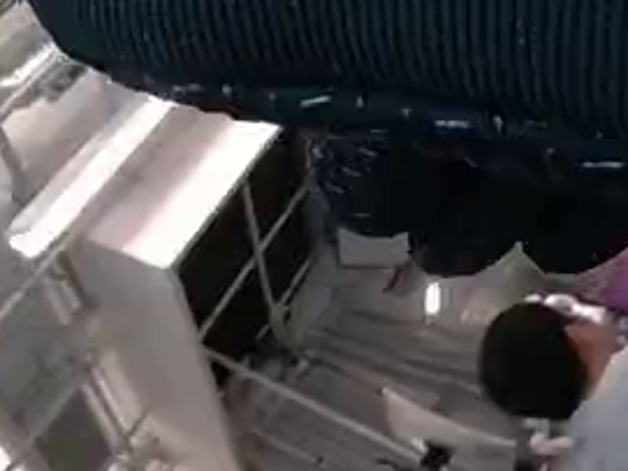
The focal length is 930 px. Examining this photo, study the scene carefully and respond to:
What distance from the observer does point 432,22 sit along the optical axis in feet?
0.248

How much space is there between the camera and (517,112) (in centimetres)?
7.5

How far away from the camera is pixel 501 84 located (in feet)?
0.245

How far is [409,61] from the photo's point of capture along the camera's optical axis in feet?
0.255

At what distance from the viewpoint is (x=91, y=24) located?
9.4 centimetres

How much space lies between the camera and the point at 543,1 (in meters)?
0.071

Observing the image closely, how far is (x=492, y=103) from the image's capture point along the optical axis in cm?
7.6

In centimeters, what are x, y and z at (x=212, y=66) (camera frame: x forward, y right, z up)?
(8.7, -0.9, 1.5)

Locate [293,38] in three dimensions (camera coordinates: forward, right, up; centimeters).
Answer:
(8.3, -0.1, 1.6)

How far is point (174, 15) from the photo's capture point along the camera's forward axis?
0.087 meters

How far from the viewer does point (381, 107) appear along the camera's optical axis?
82 mm
